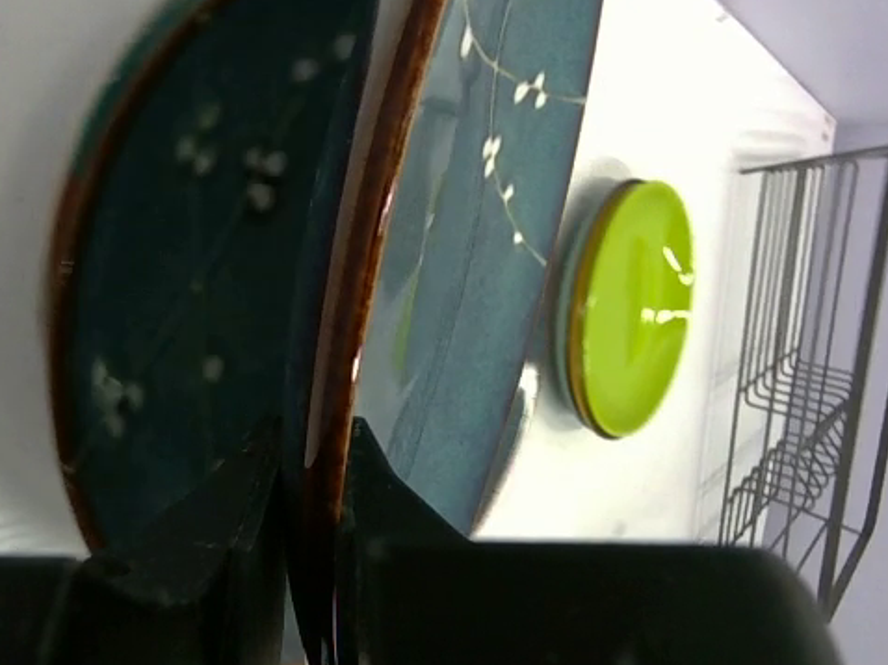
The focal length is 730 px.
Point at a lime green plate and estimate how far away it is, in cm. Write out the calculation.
Pixel: (636, 279)
Edge pixels: (617, 436), (646, 183)
Size in pixels = √((646 - 617)² + (436 - 183)²) = 255 px
True size ≈ 14.8 cm
Distance = focal length · true size / size in pixels = 730 · 14.8 / 255 = 42.4 cm
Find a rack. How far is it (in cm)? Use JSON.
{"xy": [822, 303], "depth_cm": 88.9}
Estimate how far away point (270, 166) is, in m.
0.193
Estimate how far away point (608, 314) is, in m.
0.405
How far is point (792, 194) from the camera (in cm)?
70.3
